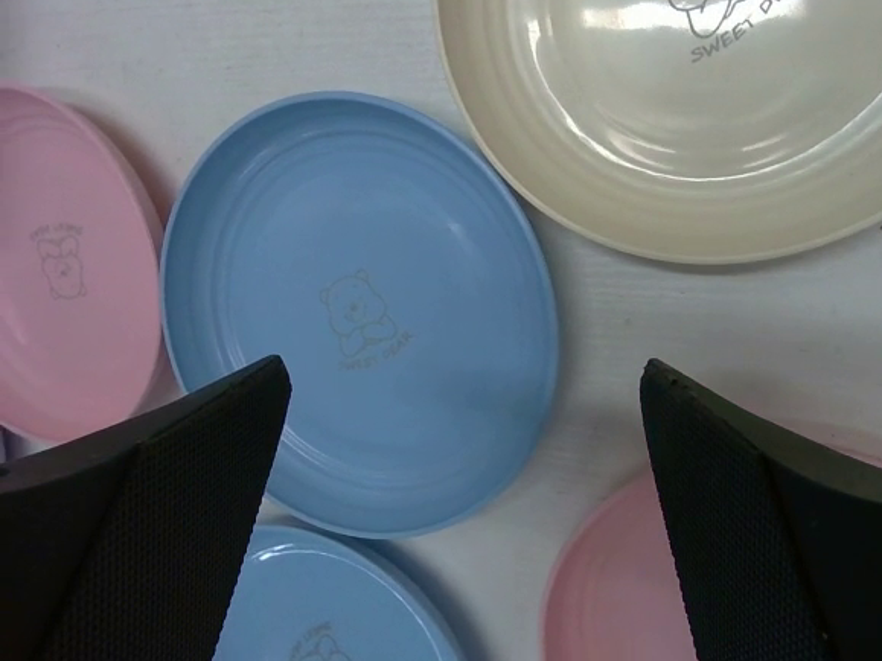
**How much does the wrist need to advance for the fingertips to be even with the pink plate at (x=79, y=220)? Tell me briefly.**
16.1 cm along the approach axis.

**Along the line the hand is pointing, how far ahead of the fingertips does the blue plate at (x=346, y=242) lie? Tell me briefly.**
11.5 cm in the pointing direction.

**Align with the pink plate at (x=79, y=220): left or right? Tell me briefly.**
Easy: left.

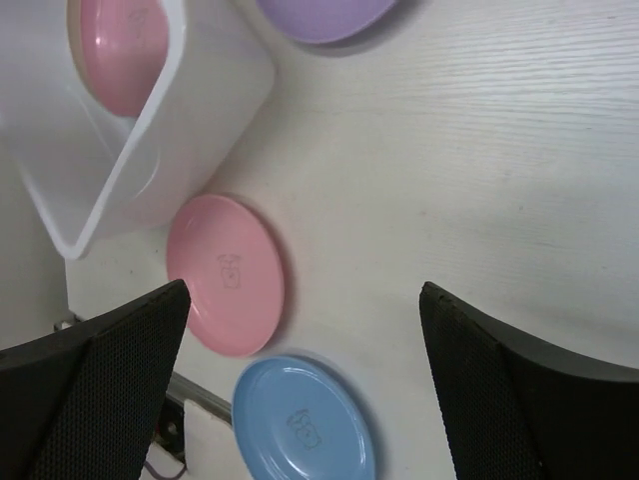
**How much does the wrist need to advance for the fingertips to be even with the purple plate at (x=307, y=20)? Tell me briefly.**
31.4 cm along the approach axis.

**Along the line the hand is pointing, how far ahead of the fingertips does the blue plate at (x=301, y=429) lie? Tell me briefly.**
4.0 cm in the pointing direction.

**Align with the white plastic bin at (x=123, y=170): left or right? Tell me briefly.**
Easy: left.

